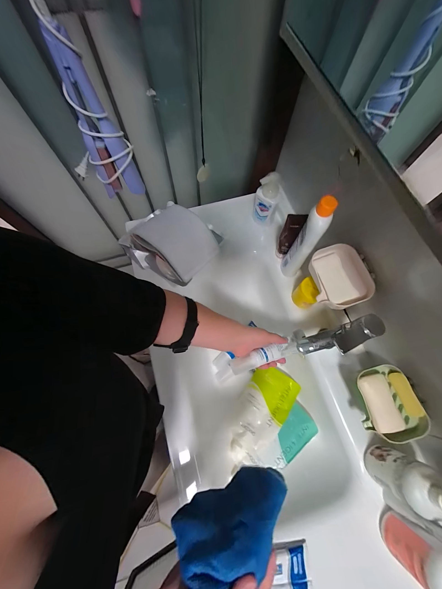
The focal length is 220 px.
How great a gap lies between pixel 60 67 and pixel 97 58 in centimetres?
7.4

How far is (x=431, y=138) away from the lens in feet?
2.364

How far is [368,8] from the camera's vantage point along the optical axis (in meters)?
0.400

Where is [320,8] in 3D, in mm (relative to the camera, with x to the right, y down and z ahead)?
(170, -489, 369)

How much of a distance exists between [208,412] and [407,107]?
40.10 inches

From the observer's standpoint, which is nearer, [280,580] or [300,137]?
[280,580]

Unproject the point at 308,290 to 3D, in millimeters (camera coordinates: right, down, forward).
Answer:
(216, -9, 532)

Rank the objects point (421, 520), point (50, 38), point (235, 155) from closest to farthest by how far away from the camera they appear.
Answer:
point (50, 38) → point (421, 520) → point (235, 155)

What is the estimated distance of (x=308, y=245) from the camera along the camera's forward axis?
46.3 centimetres

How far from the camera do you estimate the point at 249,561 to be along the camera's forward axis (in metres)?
0.231

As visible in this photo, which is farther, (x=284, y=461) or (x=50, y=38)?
(x=284, y=461)

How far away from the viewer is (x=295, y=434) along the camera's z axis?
1.807ft

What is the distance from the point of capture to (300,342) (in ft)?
1.474

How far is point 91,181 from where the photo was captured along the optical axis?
51.8 centimetres

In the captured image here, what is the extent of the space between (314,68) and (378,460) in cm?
82.6

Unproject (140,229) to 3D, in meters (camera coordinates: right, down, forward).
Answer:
(-0.234, -0.189, 0.625)

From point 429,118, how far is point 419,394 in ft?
2.597

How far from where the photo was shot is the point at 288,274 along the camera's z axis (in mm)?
606

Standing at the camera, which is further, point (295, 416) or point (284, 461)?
point (295, 416)

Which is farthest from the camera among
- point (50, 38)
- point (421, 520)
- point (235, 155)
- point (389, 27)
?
point (235, 155)

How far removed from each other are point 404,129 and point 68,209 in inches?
39.20

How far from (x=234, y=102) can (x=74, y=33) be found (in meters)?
0.406

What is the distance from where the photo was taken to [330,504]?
0.455 meters
